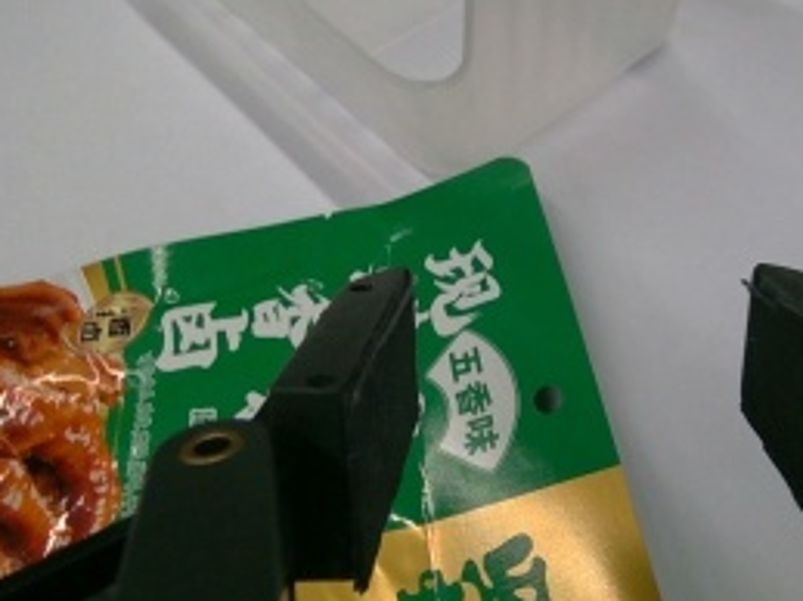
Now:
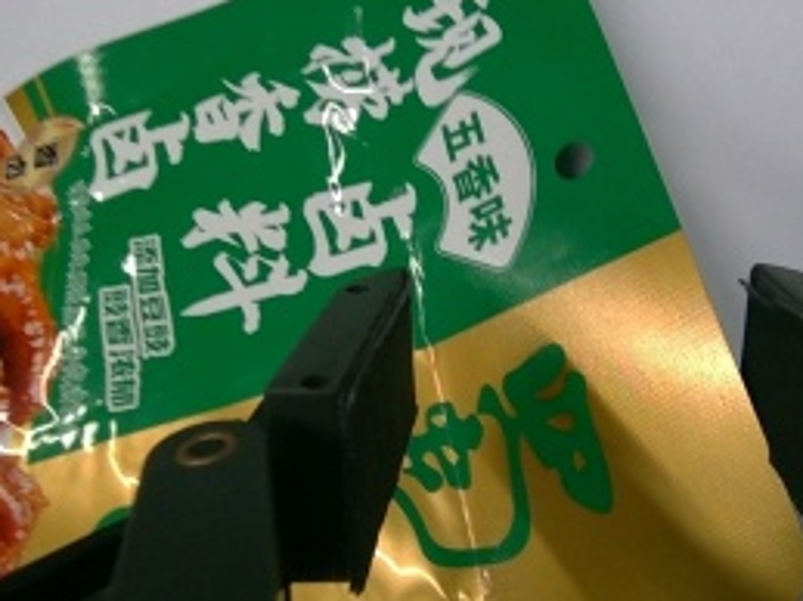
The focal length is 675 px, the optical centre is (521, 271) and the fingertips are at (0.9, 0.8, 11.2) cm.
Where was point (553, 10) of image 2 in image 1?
[540, 283]
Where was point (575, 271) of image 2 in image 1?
[543, 482]
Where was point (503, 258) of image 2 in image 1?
[490, 464]
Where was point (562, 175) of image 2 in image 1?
[538, 408]
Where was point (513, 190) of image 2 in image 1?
[501, 413]
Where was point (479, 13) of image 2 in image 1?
[484, 272]
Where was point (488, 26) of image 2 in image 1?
[490, 283]
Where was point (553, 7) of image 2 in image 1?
[540, 280]
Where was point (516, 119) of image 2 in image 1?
[507, 359]
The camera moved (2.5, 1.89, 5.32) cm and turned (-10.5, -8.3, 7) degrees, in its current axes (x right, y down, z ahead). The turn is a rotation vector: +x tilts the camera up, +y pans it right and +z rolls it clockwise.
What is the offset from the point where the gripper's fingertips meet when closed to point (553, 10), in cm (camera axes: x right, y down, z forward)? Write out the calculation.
Same point in image 1: (540, 283)
Lens distortion: small
With the camera's turn undone = (540, 283) rotated by (10.5, 8.3, -7) degrees = (634, 149)
Shift in y = 149 - 10 = 139 px
Pixels from centre = 149 - 271 = -122 px
Depth = (focal length * move down - pixels from centre * move ahead) / shift = (675 * 1.89 - (-122) * 5.32) / 139 = (1275.75 - (-649.04)) / 139 = 1924.79 / 139 = 13.8 cm
Right of the camera = (x - centre x) * depth / focal length = (553 - 521) * 13.8 / 675 = 0.7 cm
Down from the camera = (y - centre y) * depth / focal length = (10 - 271) * 13.8 / 675 = -5.3 cm
From the fingertips = (right, down, depth) - fingertips = (0.7, -5.3, 13.8) - (0.9, 0.8, 11.2) = (-0.2, -6.1, 2.6) cm
Between the fingers? no
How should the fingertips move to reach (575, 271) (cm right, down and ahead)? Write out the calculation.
Same point in image 1: (543, 482)
Lens distortion: small
With the camera's turn undone = (543, 482) rotated by (10.5, 8.3, -7) degrees = (657, 345)
Shift in x = 657 - 575 = 82 px
Pixels from centre = 657 - 521 = 136 px
Depth = (focal length * move right - pixels from centre * move ahead) / shift = (675 * 2.5 - 136 * 5.32) / 82 = (1687.5 - 723.52) / 82 = 963.98 / 82 = 11.8 cm
Right of the camera = (x - centre x) * depth / focal length = (575 - 521) * 11.8 / 675 = 0.9 cm
Down from the camera = (y - centre y) * depth / focal length = (271 - 271) * 11.8 / 675 = 0.0 cm
From the fingertips = (right, down, depth) - fingertips = (0.9, 0.0, 11.8) - (0.9, 0.8, 11.2) = (0.0, -0.8, 0.6) cm
Between the fingers? maybe
